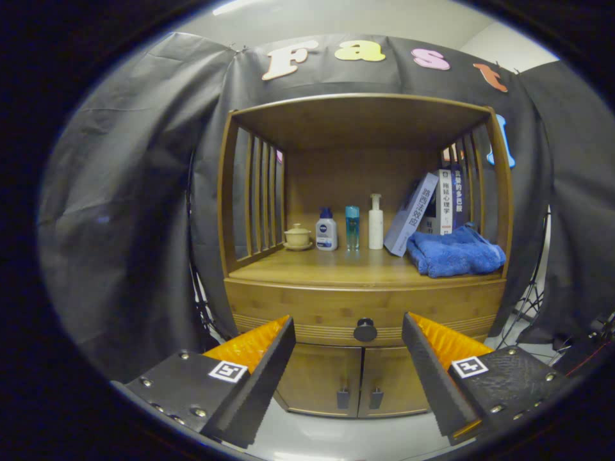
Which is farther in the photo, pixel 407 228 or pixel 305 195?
pixel 305 195

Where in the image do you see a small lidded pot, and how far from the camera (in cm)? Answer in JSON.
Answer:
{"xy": [297, 237], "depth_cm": 68.7}

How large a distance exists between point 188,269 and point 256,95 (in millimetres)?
1019

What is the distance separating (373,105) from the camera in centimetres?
38.2

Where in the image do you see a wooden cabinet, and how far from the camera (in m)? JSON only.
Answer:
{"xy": [293, 301], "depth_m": 0.371}

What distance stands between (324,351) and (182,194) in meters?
0.834

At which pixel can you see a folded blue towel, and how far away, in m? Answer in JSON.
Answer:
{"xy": [455, 253], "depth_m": 0.306}

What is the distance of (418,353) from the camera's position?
0.283ft

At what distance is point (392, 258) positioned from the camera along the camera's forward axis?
0.519m

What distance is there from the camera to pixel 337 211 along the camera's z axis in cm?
76.8

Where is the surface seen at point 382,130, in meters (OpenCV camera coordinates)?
(0.205, -0.343, 0.527)

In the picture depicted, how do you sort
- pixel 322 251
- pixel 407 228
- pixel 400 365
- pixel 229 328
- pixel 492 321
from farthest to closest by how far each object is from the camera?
pixel 229 328 → pixel 322 251 → pixel 407 228 → pixel 400 365 → pixel 492 321

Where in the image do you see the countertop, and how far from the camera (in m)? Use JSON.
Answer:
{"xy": [331, 268], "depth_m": 0.468}

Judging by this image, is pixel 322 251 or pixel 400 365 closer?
pixel 400 365

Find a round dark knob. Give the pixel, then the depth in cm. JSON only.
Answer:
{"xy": [365, 330], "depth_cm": 31.5}

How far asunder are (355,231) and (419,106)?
0.475m

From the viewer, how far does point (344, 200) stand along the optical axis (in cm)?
75.5

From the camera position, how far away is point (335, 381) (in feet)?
1.271

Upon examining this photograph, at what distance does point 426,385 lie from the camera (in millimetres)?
62

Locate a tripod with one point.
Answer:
(526, 301)

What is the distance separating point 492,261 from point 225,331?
3.722 feet

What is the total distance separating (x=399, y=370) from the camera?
33.6 cm

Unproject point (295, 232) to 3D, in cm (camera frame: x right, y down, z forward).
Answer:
(-4.2, 0.6, 68.4)
